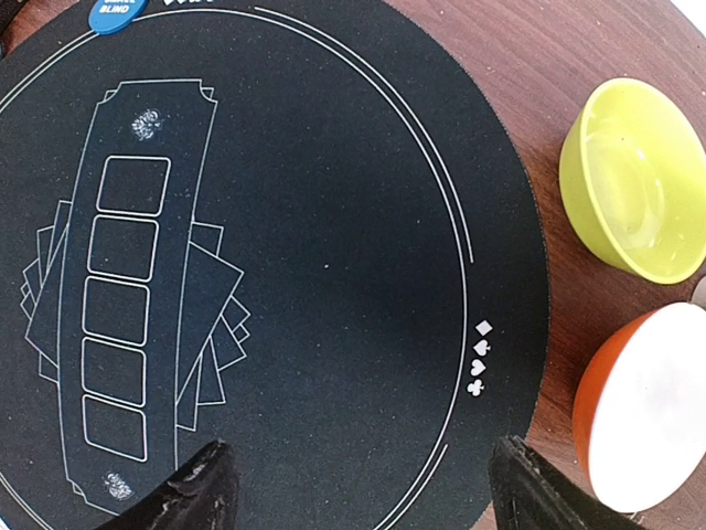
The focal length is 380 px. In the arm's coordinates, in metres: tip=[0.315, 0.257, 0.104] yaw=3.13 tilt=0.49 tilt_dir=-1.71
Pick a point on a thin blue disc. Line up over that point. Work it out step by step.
Thin blue disc: at (111, 16)
Spot straight below the gripper: (350, 385)
Error right in the image ~ -0.166 m
Error up in the image ~ 0.237 m
Image right, in the arm's axes = (cos(yaw), sin(yaw)) = (cos(3.13), sin(3.13)) = (-1.000, 0.012)
Image up, in the arm's axes = (-sin(yaw), cos(yaw)) = (-0.012, -1.000)
Move = error right * image right + error up * image up = -0.166 * (-1.000, 0.012) + 0.237 * (-0.012, -1.000) = (0.163, -0.239) m
Target = tip + move = (0.315, 0.257) + (0.163, -0.239) = (0.478, 0.018) m
Length of the move = sqrt(0.163**2 + (-0.239)**2) = 0.289 m
Lined up before the move (within 0.02 m)? 0.289 >= 0.02, so no
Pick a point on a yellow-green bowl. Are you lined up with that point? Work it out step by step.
Yellow-green bowl: at (633, 159)
Spot straight below the gripper: (350, 385)
Error right in the image ~ 0.183 m
Error up in the image ~ 0.126 m
Image right, in the arm's axes = (cos(yaw), sin(yaw)) = (cos(3.13), sin(3.13)) = (-1.000, 0.012)
Image up, in the arm's axes = (-sin(yaw), cos(yaw)) = (-0.012, -1.000)
Move = error right * image right + error up * image up = 0.183 * (-1.000, 0.012) + 0.126 * (-0.012, -1.000) = (-0.185, -0.124) m
Target = tip + move = (0.315, 0.257) + (-0.185, -0.124) = (0.130, 0.133) m
Length of the move = sqrt((-0.185)**2 + (-0.124)**2) = 0.223 m
Lined up (within 0.02 m)? 0.223 >= 0.02, so no
